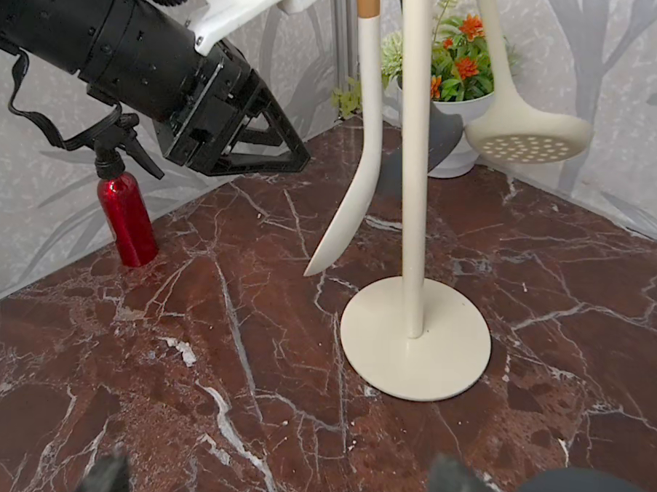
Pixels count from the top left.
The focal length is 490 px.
What depth would a depth sensor at the camera report for the spot at (619, 461)?
(A) 23.6 cm
(B) 41.4 cm
(C) 72.7 cm
=> (B) 41.4 cm
Estimate depth: the spot at (636, 137).
(A) 40.5 cm
(B) 84.7 cm
(C) 58.6 cm
(D) 122.5 cm
=> (C) 58.6 cm
Does the gap between the lens and the spot at (647, 320) exceed 40 cm?
(A) Yes
(B) No
=> (A) Yes
Depth estimate for the spot at (628, 320), please.
(A) 84.1 cm
(B) 50.9 cm
=> (B) 50.9 cm
What distance separates the spot at (640, 73) from the camera?
(A) 84.0 cm
(B) 127.9 cm
(C) 55.1 cm
(D) 36.2 cm
=> (C) 55.1 cm
What's the range from the camera to the spot at (545, 8)?
(A) 58.8 cm
(B) 118.9 cm
=> (A) 58.8 cm
How far does the spot at (464, 6) lie from the point of view of this shot?
(A) 65.4 cm
(B) 113.9 cm
=> (A) 65.4 cm
dist the spot at (619, 461) to the spot at (464, 6)?
(A) 98.1 cm
(B) 51.1 cm
=> (B) 51.1 cm
